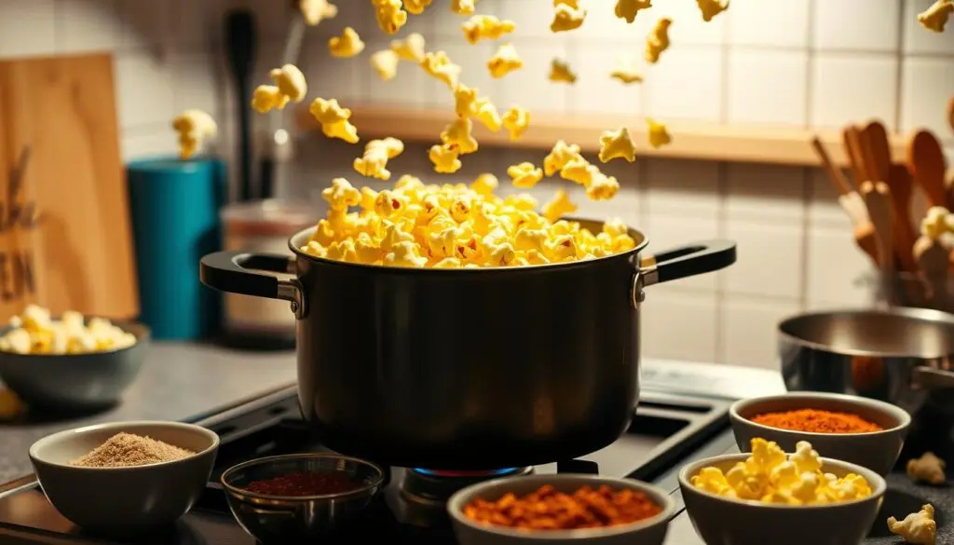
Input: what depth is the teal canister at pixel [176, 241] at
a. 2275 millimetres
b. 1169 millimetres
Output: a
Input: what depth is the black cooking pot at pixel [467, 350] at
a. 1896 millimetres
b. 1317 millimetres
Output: b
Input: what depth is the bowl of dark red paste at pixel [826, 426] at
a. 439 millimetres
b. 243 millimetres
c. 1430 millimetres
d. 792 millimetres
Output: c
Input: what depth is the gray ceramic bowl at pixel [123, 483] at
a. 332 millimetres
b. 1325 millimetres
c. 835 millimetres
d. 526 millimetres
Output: b
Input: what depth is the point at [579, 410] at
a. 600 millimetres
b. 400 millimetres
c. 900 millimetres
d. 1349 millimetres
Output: d
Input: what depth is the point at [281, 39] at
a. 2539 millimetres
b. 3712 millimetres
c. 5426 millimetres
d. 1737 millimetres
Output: a
